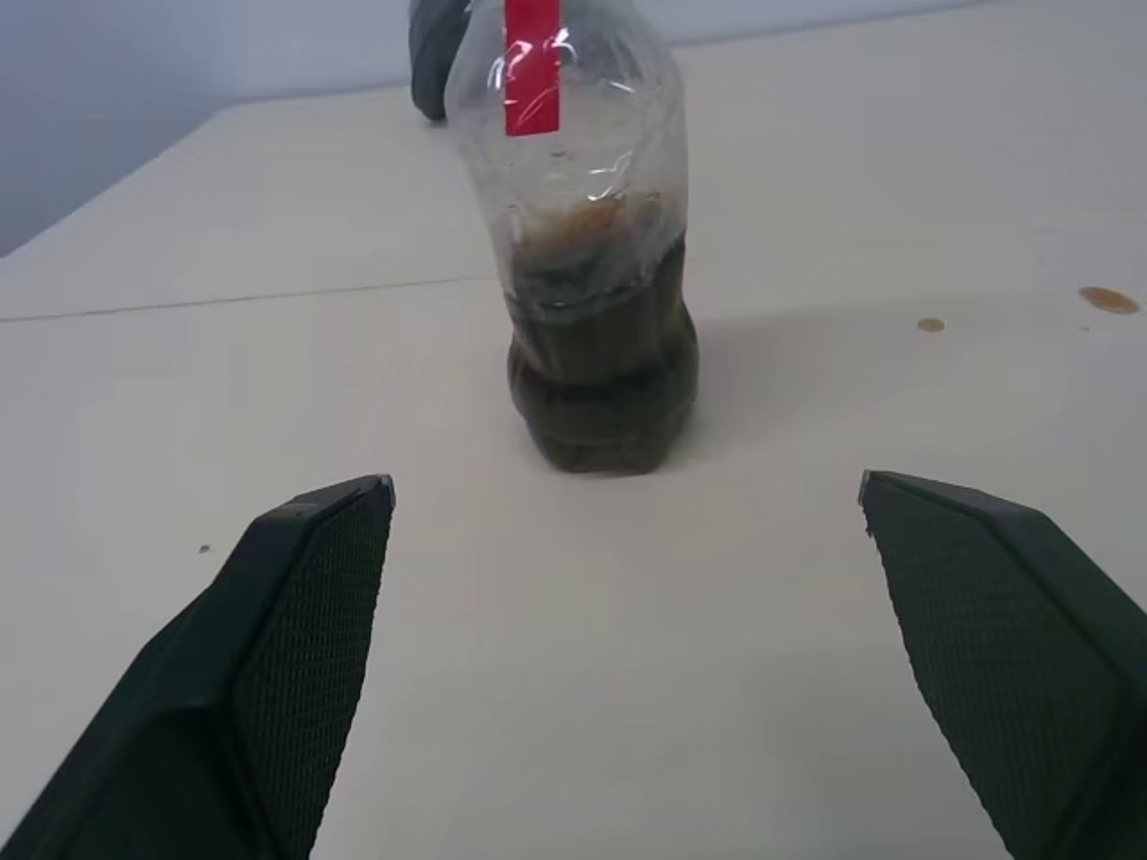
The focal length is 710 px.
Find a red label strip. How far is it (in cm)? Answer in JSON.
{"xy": [540, 67], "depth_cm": 15.9}
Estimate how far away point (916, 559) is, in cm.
8.8
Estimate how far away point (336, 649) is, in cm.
7.7
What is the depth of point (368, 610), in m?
0.09
